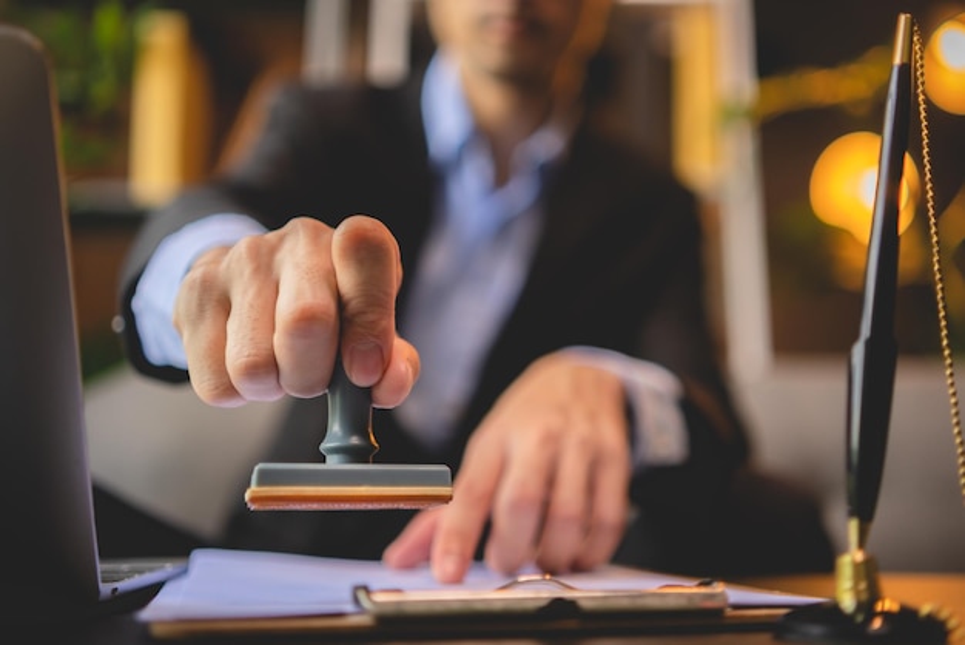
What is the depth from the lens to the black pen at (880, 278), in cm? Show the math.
Edges: (899, 14), (854, 613)
Physical span across the view ≈ 17.6 cm
Span in pixels = √((899 − 854)² + (613 − 14)²) = 601 px
Focal length ≈ 910 px
Distance = focal length × physical span / span in pixels = 910 × 17.6 / 601 = 26.6 cm
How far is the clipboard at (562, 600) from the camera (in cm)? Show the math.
Edges: (354, 600), (727, 591)
Physical span across the view ≈ 10.6 cm
Span in pixels = √((727 − 354)² + (600 − 591)²) = 373 px
Distance = focal length × physical span / span in pixels = 910 × 10.6 / 373 = 25.9 cm
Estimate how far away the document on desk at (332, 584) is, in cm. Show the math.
Edges: (154, 597), (816, 597)
Physical span across the view ≈ 23.7 cm
Span in pixels = 816 − 154 = 662 px
Distance = focal length × physical span / span in pixels = 910 × 23.7 / 662 = 32.6 cm
